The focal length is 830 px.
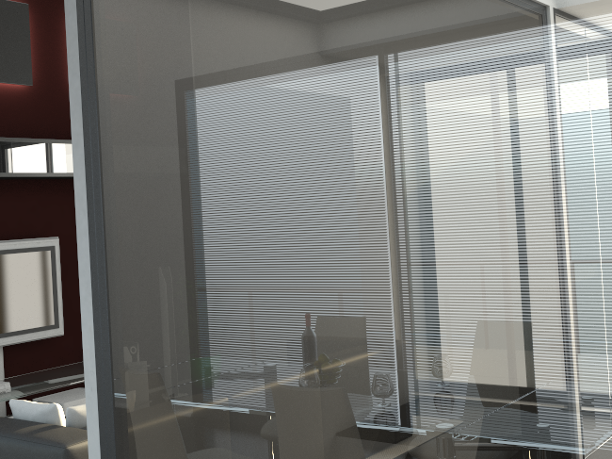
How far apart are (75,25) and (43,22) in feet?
17.4

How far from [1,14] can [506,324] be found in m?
6.27

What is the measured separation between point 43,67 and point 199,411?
576 cm

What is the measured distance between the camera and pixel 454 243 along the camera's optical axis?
61.5 inches

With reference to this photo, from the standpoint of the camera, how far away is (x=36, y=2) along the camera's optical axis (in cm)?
709

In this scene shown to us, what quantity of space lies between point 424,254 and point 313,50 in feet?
1.63

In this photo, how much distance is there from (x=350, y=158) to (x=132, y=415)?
94 centimetres

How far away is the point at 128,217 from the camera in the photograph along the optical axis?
2.14 meters

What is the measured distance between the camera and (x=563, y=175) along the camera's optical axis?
4.66ft

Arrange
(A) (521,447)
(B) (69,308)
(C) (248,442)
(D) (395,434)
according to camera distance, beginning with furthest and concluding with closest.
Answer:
(B) (69,308), (C) (248,442), (D) (395,434), (A) (521,447)

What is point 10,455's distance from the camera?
3.83 meters

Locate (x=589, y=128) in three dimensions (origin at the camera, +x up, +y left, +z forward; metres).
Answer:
(0.17, -0.48, 1.39)

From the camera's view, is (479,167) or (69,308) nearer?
(479,167)

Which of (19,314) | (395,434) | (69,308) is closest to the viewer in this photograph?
(395,434)

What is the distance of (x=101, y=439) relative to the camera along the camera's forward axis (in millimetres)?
2249

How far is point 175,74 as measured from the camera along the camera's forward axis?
6.60 ft

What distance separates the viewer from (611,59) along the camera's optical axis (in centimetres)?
135

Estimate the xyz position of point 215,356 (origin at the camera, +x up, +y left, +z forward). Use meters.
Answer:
(-0.29, 0.21, 1.98)

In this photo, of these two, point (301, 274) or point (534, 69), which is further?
point (301, 274)

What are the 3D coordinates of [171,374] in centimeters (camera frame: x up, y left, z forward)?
(-35, 32, 207)

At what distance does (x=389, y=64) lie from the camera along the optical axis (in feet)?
5.35

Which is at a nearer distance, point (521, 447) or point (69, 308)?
point (521, 447)

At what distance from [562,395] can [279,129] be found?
2.65 feet
